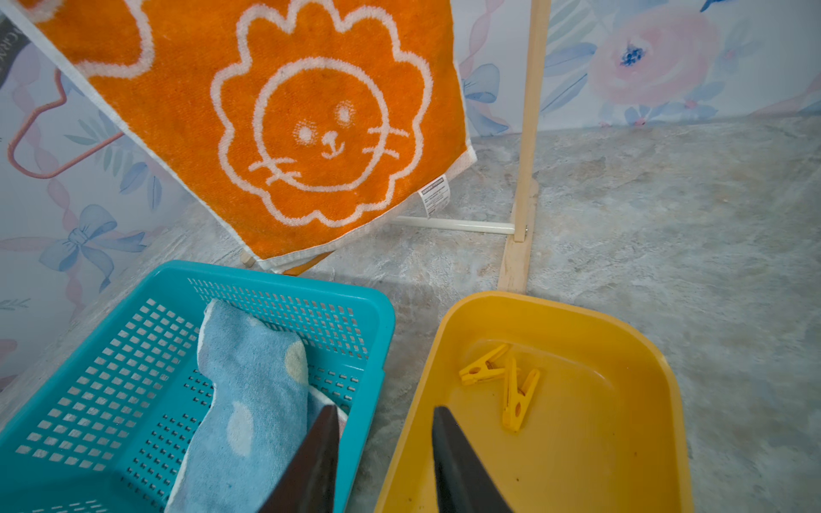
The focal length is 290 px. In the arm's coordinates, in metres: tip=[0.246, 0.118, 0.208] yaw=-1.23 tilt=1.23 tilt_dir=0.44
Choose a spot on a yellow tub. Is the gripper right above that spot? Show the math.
Yellow tub: pixel (556, 306)
Going straight down, the gripper lands at: (457, 495)
Gap right in the picture ≈ 0.105 m
Gap up in the picture ≈ 0.111 m
Picture right, in the arm's axes = (cos(yaw), sin(yaw)) = (cos(-1.23), sin(-1.23)) = (0.334, -0.942)
Picture up, in the arm's axes = (-sin(yaw), cos(yaw)) = (0.942, 0.334)
Move = gap right × picture right + gap up × picture up = 0.105 × (0.334, -0.942) + 0.111 × (0.942, 0.334) = (0.140, -0.062) m
Goal = tip + move = (0.246, 0.118) + (0.140, -0.062) = (0.386, 0.056) m
Length of the move = √(0.140² + (-0.062)²) = 0.153 m
Lined up (within 0.02 m)? 0.153 ≥ 0.02, so no
